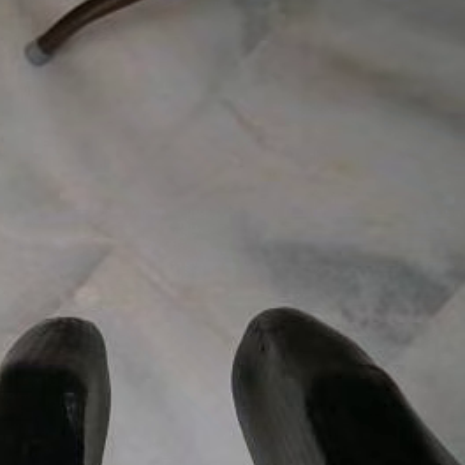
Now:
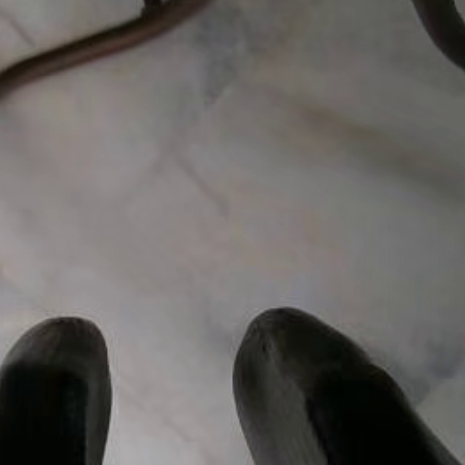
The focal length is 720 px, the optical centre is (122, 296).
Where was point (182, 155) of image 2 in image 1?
[224, 95]
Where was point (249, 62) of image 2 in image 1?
[284, 20]
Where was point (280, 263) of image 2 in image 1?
[312, 186]
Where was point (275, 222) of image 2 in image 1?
[307, 152]
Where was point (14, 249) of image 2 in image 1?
[71, 173]
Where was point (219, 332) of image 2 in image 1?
[256, 245]
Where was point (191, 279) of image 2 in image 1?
[231, 199]
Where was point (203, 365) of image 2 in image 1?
[241, 273]
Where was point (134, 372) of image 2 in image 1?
[178, 279]
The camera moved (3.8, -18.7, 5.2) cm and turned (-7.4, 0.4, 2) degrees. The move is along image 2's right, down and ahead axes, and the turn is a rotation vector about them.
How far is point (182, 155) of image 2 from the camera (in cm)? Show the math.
In image 1: (224, 95)
Lens distortion: small
Without the rotation = (224, 95) rotated by (7.4, -0.4, -2) degrees = (214, -13)
Parallax in y = -13 - 155 = -168 px
Pixels from centre = -13 - 296 = -309 px
Depth = (focal length × move down - pixels from centre × move ahead) / parallax = (720 × (-18.7) - (-309) × 5.2) / (-168) = (-13464 - (-1606.8)) / (-168) = -11857.2 / (-168) = 70.6 cm
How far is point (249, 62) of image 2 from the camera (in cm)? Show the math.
In image 1: (284, 20)
Lens distortion: small
Without the rotation = (284, 20) rotated by (7.4, -0.4, -2) degrees = (277, -98)
Parallax in y = -98 - 62 = -160 px
Pixels from centre = -98 - 296 = -394 px
Depth = (focal length × move down - pixels from centre × move ahead) / parallax = (720 × (-18.7) - (-394) × 5.2) / (-160) = (-13464 - (-2048.8)) / (-160) = -11415.2 / (-160) = 71.3 cm
